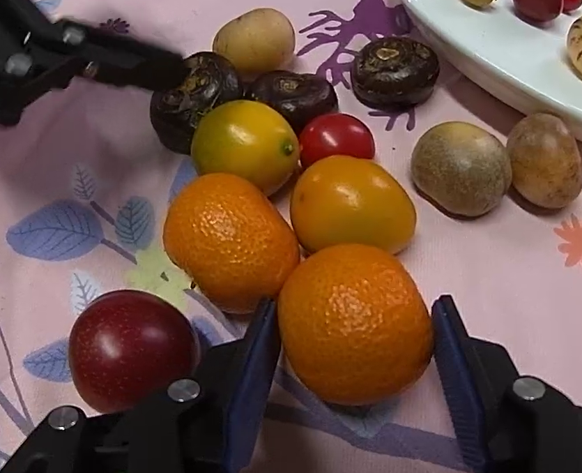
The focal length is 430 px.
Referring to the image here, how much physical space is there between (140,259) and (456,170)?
12.4 cm

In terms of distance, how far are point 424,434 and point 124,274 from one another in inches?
4.70

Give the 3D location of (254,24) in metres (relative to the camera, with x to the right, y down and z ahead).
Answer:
(-0.020, -0.098, 0.184)

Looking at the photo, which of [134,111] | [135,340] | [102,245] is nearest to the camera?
[135,340]

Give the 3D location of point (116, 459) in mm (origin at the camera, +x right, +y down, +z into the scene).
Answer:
(-35, 43, 70)

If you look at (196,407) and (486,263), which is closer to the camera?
(196,407)

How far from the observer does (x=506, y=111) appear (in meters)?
0.20

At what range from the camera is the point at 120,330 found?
0.11 meters

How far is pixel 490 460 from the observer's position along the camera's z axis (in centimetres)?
6.2

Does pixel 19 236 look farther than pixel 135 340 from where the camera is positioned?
Yes

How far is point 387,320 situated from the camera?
102mm

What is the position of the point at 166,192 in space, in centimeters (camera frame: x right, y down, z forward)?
(-5.3, -1.8, 17.6)

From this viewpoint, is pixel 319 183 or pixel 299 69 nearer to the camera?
pixel 319 183

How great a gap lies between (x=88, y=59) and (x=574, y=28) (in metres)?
0.26

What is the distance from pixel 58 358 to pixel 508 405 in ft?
0.47

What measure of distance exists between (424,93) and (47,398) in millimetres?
205

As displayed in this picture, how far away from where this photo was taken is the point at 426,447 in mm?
119

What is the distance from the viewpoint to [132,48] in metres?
0.13

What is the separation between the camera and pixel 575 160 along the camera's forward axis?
0.14 m

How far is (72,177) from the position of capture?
0.18m

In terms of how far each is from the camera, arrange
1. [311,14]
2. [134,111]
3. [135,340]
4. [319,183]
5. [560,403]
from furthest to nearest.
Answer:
[311,14]
[134,111]
[319,183]
[135,340]
[560,403]

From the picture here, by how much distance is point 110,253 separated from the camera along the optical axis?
16.0 centimetres

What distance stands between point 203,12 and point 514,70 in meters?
0.20
